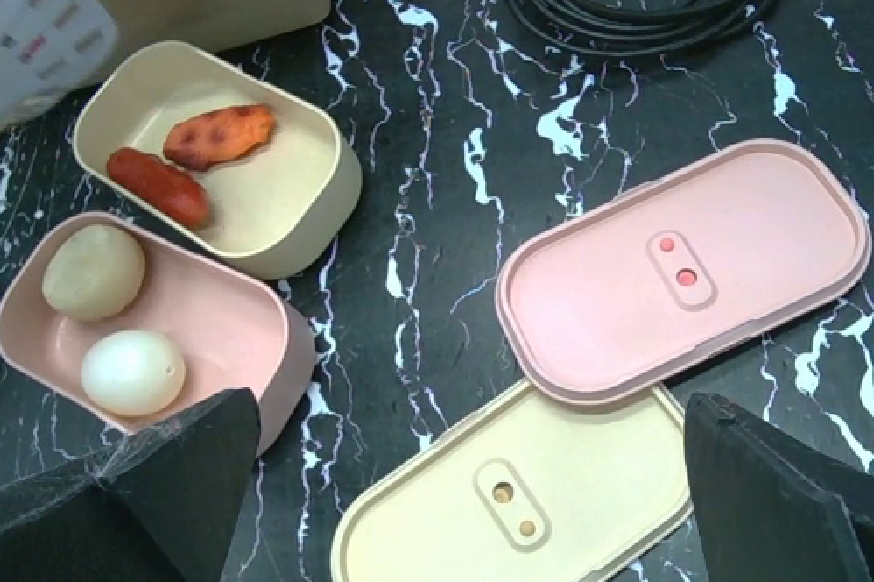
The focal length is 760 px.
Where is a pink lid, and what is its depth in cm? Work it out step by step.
Location: (722, 249)
Opposite edges: (513, 346), (845, 192)
Size in the image = sqrt((845 - 513)**2 + (346 - 192)**2) = 366 px
Physical size ~ 18.6 cm
Distance = focal length * physical size / size in the image = 760 * 18.6 / 366 = 38.6 cm
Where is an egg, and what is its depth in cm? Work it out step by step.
Location: (133, 370)
Opposite edges: (81, 373), (184, 373)
Size in the image = 184 - 81 = 103 px
Physical size ~ 5.3 cm
Distance = focal length * physical size / size in the image = 760 * 5.3 / 103 = 39.1 cm
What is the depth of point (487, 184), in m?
0.44
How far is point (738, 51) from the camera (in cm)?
43.7
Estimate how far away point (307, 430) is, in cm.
41.5
